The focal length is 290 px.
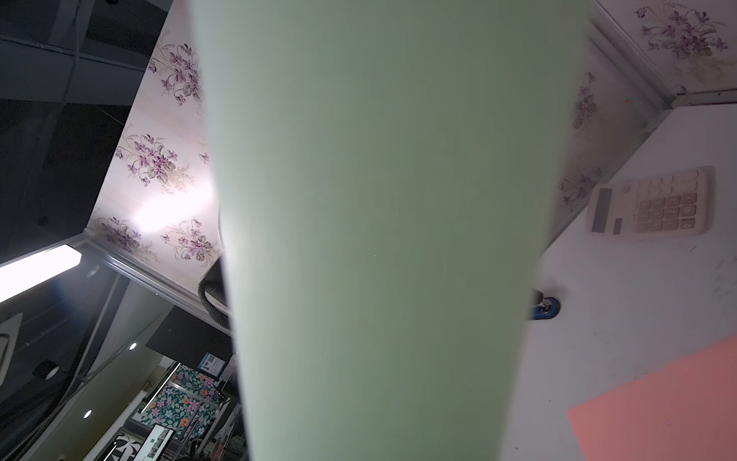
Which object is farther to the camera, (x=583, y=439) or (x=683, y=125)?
(x=683, y=125)

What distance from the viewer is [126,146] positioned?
0.656m

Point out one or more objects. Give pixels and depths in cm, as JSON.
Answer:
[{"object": "calculator", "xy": [651, 204], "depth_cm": 48.8}]

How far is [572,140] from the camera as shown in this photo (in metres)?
0.670

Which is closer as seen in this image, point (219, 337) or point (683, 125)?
point (683, 125)

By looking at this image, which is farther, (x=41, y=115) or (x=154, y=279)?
(x=41, y=115)

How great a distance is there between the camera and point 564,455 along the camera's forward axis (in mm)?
420

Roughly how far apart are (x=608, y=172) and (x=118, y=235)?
122.3 cm

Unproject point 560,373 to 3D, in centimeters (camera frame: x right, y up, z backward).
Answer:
(31.9, -22.2, -48.4)

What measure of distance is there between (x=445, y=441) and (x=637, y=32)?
79.4cm

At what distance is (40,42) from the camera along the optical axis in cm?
175.3

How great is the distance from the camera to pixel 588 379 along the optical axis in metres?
0.445

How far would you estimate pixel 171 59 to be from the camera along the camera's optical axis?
1.976 feet

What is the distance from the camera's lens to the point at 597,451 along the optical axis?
0.390 metres

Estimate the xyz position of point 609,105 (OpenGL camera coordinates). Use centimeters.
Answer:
(53.5, 25.9, -64.6)

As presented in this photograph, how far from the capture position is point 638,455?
0.356 metres

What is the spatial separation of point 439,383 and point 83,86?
3137 millimetres

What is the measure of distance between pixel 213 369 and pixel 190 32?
0.862m
